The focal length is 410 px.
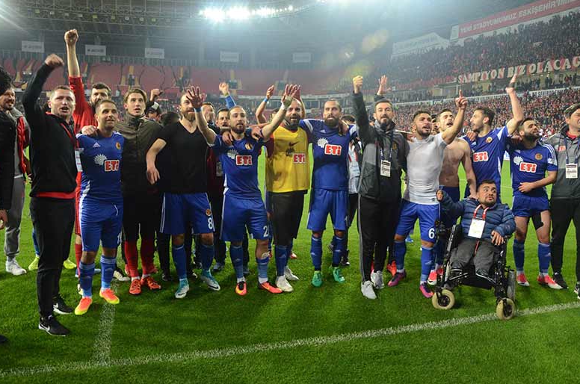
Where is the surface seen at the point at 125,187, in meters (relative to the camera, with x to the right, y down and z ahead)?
(-1.92, -0.05, 4.71)

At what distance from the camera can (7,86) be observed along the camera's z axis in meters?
3.56

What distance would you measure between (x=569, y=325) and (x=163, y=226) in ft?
14.5

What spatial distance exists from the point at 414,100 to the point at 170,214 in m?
35.9

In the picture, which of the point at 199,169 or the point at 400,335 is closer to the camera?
the point at 400,335

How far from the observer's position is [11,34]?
126 feet

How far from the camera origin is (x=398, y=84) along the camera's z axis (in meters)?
42.5

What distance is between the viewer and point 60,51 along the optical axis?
4107 centimetres

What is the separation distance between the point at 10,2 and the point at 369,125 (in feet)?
130

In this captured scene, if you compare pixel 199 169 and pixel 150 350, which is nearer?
pixel 150 350

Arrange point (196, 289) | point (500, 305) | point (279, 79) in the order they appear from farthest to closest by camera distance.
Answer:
point (279, 79) > point (196, 289) > point (500, 305)

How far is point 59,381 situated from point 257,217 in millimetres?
2450

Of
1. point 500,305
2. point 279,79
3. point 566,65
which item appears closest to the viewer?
point 500,305

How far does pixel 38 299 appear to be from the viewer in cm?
377

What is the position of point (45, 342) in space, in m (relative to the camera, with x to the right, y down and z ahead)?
(-2.19, 1.35, 3.63)

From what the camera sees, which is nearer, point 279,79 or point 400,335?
point 400,335

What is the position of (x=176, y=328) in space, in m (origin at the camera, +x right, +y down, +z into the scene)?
(-1.10, 1.33, 3.95)

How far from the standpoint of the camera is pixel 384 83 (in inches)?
194

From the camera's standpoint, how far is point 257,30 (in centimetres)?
4373

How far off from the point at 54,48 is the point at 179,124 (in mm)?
44712

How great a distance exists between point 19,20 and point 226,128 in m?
41.2

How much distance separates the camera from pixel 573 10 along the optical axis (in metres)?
29.1

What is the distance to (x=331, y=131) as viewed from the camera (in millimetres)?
5042
